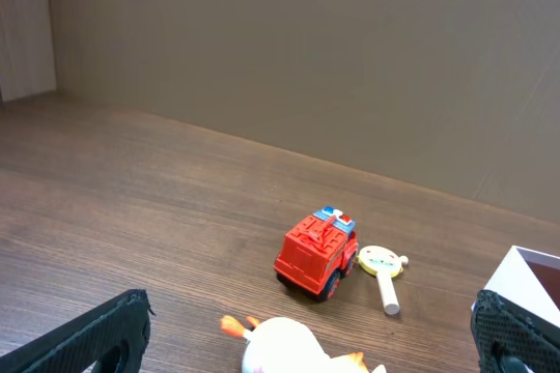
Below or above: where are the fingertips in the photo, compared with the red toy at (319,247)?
In the photo, the fingertips are below the red toy at (319,247).

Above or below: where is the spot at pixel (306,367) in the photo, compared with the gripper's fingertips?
In the photo, the spot at pixel (306,367) is below the gripper's fingertips.

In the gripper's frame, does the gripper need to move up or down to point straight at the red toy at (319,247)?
You'd move down.

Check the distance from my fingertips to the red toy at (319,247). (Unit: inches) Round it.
8 inches, roughly.

